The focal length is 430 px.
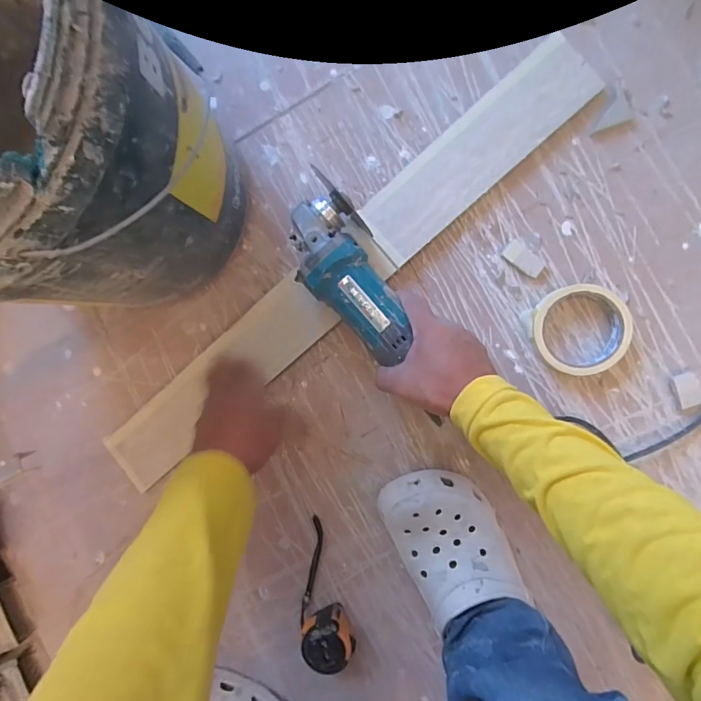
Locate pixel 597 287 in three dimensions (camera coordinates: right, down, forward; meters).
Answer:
(0.256, -0.065, 0.444)

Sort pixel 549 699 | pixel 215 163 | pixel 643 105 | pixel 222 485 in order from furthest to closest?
pixel 643 105 → pixel 215 163 → pixel 222 485 → pixel 549 699

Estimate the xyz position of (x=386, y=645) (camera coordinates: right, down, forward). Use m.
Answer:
(0.043, 0.356, 0.515)

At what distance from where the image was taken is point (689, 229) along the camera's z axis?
0.457 m

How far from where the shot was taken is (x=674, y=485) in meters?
0.466

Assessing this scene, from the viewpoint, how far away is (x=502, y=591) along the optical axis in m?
0.426

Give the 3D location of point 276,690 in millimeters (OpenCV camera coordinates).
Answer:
(-92, 424, 533)

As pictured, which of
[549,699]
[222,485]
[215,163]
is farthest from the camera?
[215,163]

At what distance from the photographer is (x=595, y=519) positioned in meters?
0.291

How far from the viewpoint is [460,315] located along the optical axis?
49.5cm

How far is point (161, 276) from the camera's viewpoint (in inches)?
16.26

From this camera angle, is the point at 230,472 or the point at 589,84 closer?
the point at 230,472

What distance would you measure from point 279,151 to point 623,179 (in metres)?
0.391

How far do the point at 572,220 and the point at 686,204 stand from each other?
115mm

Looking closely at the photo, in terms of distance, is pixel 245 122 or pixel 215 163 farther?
pixel 245 122

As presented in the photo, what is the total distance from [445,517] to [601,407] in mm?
212

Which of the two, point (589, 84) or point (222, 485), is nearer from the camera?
point (222, 485)

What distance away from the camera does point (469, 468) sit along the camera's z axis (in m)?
0.499

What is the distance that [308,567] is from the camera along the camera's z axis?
0.523 metres

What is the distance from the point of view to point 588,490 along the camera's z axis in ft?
0.981

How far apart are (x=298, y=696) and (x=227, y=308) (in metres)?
0.494

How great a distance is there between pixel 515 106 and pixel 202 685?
22.96 inches

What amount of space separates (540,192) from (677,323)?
20.4 centimetres
